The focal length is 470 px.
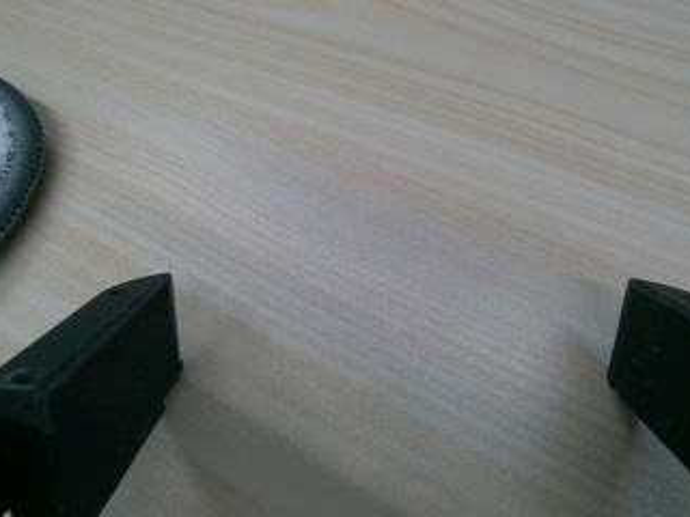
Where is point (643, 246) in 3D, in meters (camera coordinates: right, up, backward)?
(0.072, 0.003, -0.112)

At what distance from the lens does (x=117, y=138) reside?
128mm

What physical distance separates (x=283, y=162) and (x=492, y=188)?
0.179ft

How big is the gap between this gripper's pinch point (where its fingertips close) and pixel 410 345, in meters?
0.018

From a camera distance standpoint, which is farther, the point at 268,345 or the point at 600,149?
the point at 600,149

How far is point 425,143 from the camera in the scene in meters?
0.127

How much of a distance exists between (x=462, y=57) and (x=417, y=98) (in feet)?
0.076

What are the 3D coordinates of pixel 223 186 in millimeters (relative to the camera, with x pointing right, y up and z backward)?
(-31, 18, -120)

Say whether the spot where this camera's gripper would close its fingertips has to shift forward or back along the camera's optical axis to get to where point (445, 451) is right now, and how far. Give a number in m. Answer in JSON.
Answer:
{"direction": "back", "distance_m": 0.021}

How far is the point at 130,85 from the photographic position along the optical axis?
13.8 cm

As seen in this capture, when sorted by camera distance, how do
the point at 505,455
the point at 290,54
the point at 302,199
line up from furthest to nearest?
the point at 290,54
the point at 302,199
the point at 505,455

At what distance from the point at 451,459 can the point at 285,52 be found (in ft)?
0.399

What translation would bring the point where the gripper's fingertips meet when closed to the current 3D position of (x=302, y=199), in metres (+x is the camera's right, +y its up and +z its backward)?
(-0.020, 0.021, -0.006)

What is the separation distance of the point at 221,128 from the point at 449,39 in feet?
0.251

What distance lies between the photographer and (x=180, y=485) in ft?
0.289

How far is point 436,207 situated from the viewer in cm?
11.7

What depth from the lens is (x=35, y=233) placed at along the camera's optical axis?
0.374 ft

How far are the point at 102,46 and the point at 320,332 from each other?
11.7 cm

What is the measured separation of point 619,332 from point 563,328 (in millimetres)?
21

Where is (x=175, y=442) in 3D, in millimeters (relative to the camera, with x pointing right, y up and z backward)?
(-33, -36, -92)

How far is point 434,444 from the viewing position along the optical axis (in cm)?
9.1

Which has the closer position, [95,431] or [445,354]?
[95,431]

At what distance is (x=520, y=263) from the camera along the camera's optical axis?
11.0cm

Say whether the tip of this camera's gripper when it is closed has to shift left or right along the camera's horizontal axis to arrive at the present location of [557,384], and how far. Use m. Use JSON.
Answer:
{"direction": "right", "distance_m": 0.035}

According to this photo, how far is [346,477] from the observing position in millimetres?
89

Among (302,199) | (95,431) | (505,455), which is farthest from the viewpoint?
(302,199)
